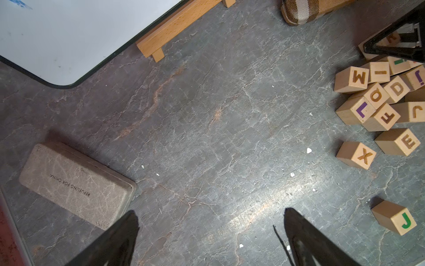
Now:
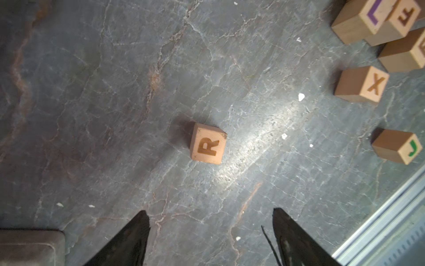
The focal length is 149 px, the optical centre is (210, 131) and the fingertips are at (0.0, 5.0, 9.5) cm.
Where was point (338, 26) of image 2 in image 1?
[339, 112]
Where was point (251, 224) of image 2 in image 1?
[254, 237]
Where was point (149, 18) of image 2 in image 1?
[224, 84]
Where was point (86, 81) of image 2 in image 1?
[184, 105]
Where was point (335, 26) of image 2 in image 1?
[337, 111]
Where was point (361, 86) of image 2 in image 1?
[352, 154]
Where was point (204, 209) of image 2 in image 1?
[222, 208]
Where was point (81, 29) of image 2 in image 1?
[191, 82]
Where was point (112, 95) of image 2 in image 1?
[193, 115]
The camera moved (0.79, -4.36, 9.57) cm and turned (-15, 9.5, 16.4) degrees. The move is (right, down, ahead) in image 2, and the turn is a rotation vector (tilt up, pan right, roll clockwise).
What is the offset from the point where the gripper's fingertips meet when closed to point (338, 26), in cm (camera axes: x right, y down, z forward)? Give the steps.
Same point in image 1: (339, 112)
Lens distortion: small
Without the rotation = (339, 112) rotated by (15, -9.5, -16.4) degrees = (296, 43)
Shift in x = 296 - 338 = -42 px
Pixels from centre = 296 - 210 = 86 px
Depth = (focal length * move right - pixels from centre * move ahead) / shift = (149 * 0.79 - 86 * 9.57) / (-42) = (117.71 - 823.02) / (-42) = -705.31 / (-42) = 16.8 cm
Right of the camera ≈ 14.4 cm
Down from the camera ≈ -11.2 cm
Offset = (right, down, depth) - fingertips = (14.4, -11.2, 16.8) - (0.0, 5.0, 9.5) = (14.4, -16.2, 7.3) cm
Would closing now pinch that exact spot? no
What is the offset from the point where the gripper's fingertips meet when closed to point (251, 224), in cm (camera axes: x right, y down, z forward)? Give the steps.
Same point in image 1: (254, 237)
Lens distortion: small
Without the rotation = (254, 237) rotated by (15, -9.5, -16.4) degrees = (243, 174)
Shift in y = 174 - 224 = -50 px
Pixels from centre = 174 - 131 = 43 px
Depth = (focal length * move down - pixels from centre * move ahead) / shift = (149 * (-4.36) - 43 * 9.57) / (-50) = (-649.64 - 411.51) / (-50) = -1061.15 / (-50) = 21.2 cm
Right of the camera ≈ 5.7 cm
Down from the camera ≈ 12.3 cm
Offset = (right, down, depth) - fingertips = (5.7, 12.3, 21.2) - (0.0, 5.0, 9.5) = (5.7, 7.3, 11.7) cm
Would closing now pinch that exact spot? no
